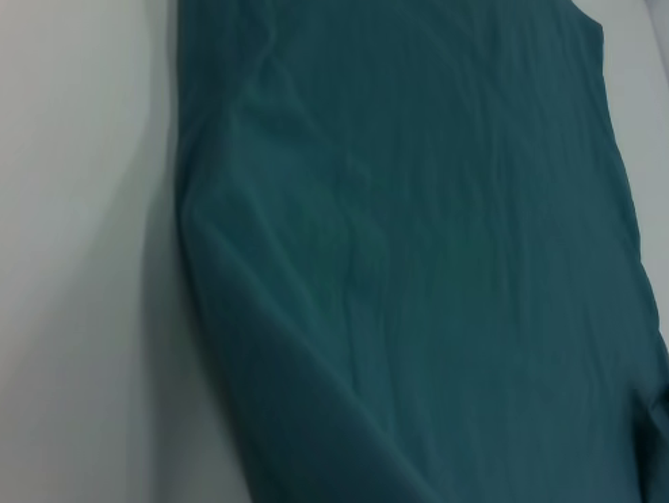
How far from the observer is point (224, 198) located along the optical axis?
252mm

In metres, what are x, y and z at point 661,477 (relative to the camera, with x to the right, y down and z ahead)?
(0.200, 0.139, 0.524)

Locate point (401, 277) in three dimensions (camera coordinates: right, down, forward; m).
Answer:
(0.027, 0.010, 0.338)

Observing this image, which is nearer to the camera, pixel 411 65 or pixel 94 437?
pixel 94 437

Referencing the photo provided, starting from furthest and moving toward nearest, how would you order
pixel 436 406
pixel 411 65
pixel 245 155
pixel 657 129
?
pixel 657 129 > pixel 411 65 > pixel 436 406 > pixel 245 155

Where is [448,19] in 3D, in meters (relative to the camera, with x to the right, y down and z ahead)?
(0.067, -0.136, 0.487)

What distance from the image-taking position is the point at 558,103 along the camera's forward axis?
24.81 inches

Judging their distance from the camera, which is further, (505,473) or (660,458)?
(660,458)

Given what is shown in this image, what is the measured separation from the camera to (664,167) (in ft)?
2.96

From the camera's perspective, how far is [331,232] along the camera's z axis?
0.30 metres

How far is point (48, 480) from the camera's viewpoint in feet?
0.59

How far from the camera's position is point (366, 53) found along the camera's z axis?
378 millimetres

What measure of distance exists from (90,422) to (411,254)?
7.33 inches

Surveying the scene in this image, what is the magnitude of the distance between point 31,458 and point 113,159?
8.6 centimetres

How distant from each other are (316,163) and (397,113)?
91mm

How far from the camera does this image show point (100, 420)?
19.6 cm

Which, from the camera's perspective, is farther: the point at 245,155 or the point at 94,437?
the point at 245,155

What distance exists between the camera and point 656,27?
1.15 metres

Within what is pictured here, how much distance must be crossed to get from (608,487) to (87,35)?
364 mm

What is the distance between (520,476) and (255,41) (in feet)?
0.72

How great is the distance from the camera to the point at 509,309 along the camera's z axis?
422mm

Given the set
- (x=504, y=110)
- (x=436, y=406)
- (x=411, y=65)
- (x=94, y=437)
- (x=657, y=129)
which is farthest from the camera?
(x=657, y=129)

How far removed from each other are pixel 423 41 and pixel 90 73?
9.90 inches
